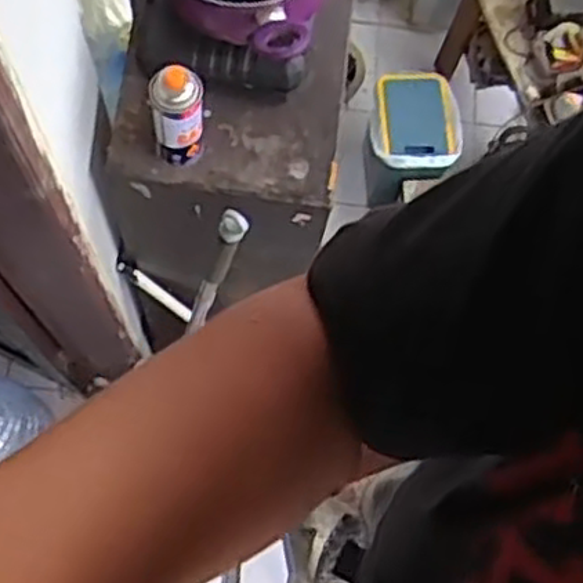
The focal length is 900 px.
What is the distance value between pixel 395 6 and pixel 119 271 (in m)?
1.45

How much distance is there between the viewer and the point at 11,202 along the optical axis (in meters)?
1.08

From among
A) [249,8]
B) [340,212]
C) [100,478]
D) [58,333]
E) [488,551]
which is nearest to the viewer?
[100,478]

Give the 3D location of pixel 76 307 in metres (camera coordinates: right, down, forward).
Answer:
(-0.366, 0.027, 1.522)

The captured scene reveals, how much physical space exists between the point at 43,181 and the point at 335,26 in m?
0.50

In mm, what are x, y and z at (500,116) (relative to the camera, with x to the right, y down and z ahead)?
(592, -495, 2555)

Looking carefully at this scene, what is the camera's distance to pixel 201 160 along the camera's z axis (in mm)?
1248

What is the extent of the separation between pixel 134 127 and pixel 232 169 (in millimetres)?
155

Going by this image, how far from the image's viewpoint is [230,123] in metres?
1.28

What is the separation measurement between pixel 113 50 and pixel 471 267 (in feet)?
6.19

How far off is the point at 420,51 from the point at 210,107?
1.58 metres

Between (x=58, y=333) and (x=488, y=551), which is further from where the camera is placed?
(x=58, y=333)

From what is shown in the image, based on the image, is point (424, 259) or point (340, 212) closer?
point (424, 259)

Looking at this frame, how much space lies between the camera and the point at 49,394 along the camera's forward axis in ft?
7.08

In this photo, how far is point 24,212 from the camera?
1104mm

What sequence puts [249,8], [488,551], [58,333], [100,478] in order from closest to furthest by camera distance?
[100,478], [488,551], [249,8], [58,333]

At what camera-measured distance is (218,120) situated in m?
1.27

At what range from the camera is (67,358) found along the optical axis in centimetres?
188.9

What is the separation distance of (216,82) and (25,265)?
0.38 meters

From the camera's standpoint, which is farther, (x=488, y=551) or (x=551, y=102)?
(x=551, y=102)

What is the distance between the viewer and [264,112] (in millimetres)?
1272

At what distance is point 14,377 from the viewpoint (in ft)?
6.99

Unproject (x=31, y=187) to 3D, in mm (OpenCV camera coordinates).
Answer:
(-292, -117, 996)
